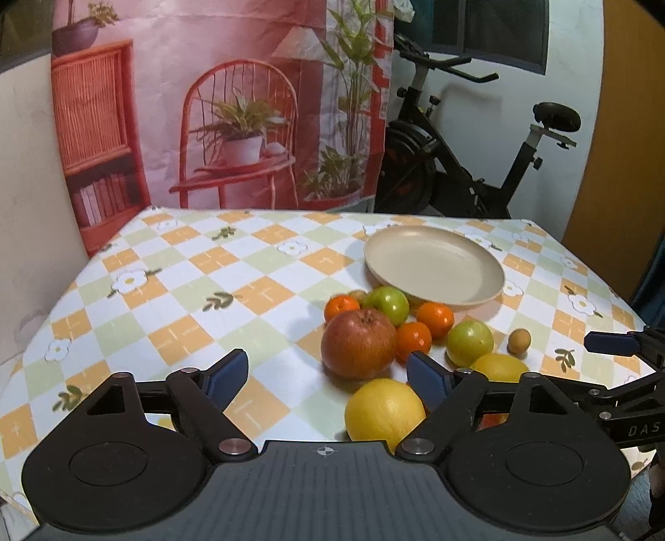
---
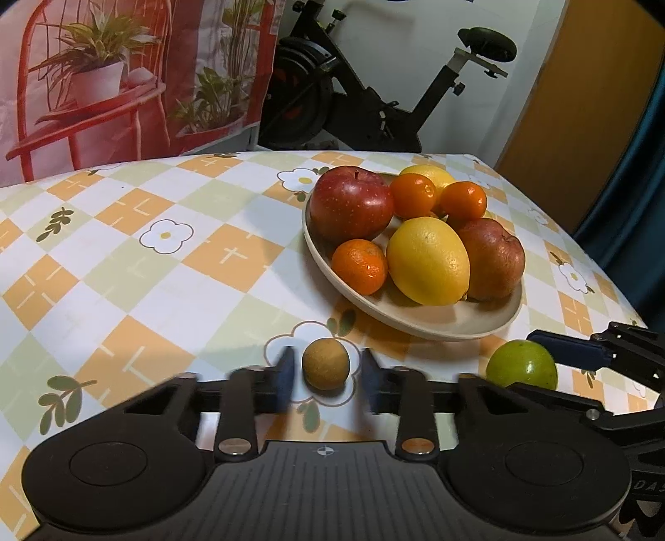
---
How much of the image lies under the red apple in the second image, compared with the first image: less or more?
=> more
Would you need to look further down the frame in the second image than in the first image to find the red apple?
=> no
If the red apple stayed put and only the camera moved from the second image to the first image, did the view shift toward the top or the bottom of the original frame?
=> the top
